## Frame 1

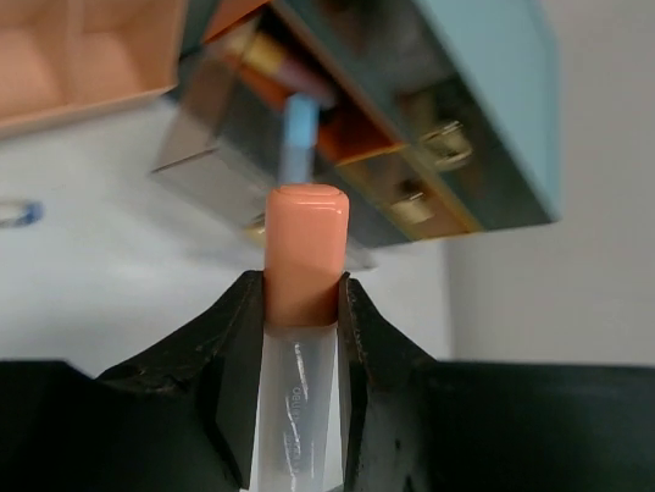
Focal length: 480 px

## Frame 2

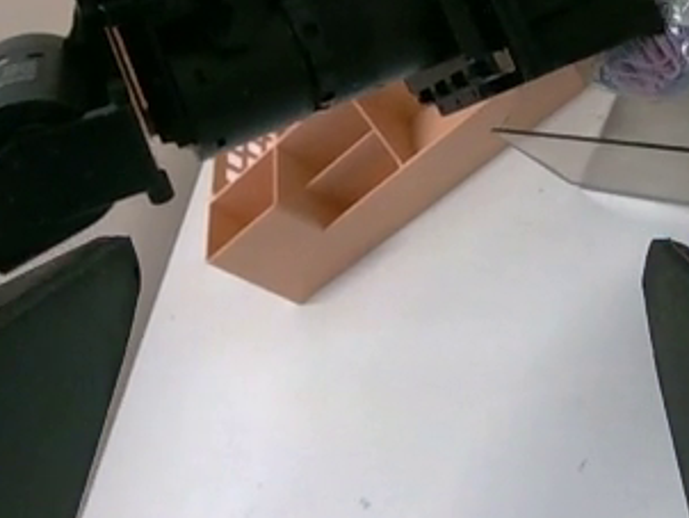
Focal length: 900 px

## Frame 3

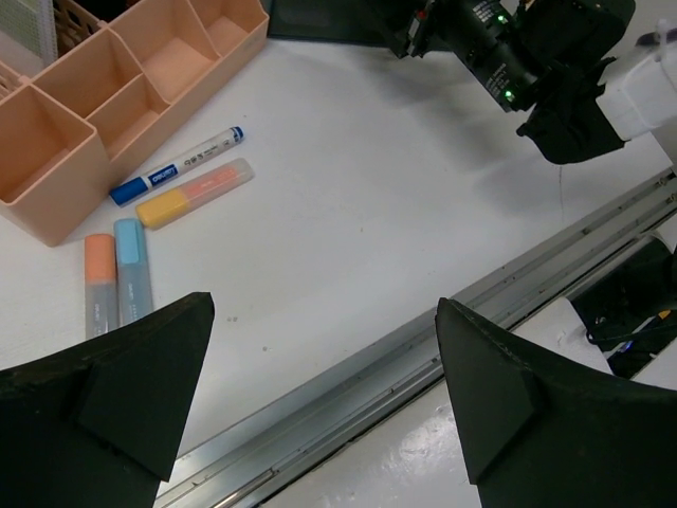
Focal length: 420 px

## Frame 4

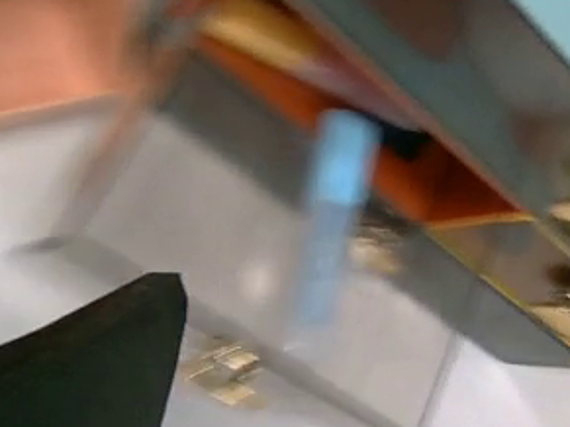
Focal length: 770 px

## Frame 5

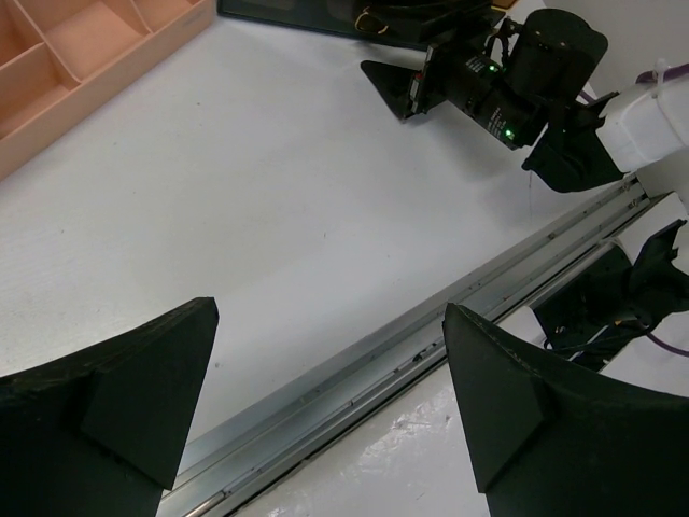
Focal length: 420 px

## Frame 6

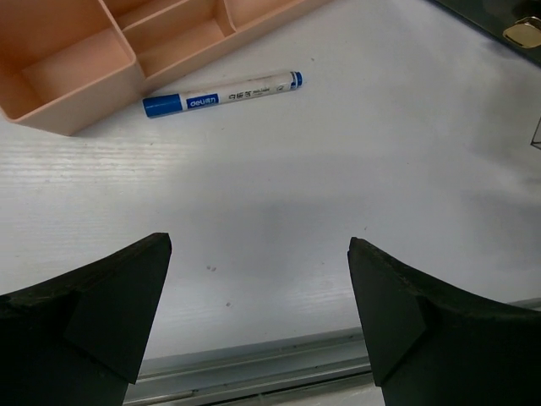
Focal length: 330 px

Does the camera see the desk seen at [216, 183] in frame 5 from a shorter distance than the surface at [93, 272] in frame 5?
No.
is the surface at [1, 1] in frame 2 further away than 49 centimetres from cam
Yes.
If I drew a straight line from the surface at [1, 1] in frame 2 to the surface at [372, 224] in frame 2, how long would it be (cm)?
It's about 54.2 centimetres.
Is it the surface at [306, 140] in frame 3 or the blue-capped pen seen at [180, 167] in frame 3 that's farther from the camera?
The surface at [306, 140] in frame 3 is the more distant one.
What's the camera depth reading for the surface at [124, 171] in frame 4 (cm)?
Close to 40.5 centimetres.
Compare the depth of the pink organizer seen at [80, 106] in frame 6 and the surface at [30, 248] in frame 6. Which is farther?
The surface at [30, 248] in frame 6 lies farther out.
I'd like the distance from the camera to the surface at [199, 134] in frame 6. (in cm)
30.2 centimetres.
